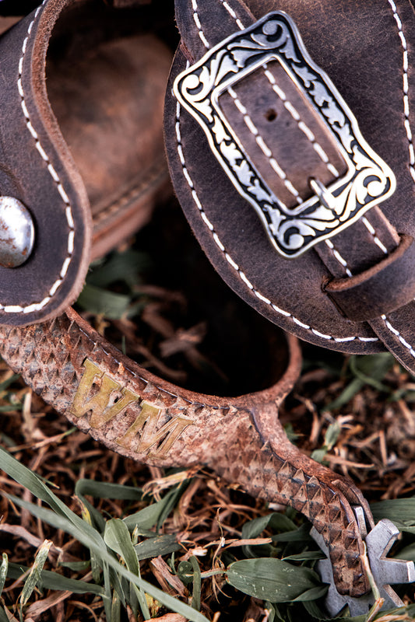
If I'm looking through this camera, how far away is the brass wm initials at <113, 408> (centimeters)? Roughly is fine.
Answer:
Looks like 17 cm.
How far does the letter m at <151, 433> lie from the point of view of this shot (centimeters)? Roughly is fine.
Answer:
About 18 cm.
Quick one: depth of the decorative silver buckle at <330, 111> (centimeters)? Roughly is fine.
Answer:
Maybe 16 cm.
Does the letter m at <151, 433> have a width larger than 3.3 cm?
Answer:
no
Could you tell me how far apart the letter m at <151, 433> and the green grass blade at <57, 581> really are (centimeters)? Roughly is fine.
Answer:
5 cm or so.
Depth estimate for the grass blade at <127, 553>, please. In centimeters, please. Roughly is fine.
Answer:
It's roughly 17 cm from the lens.
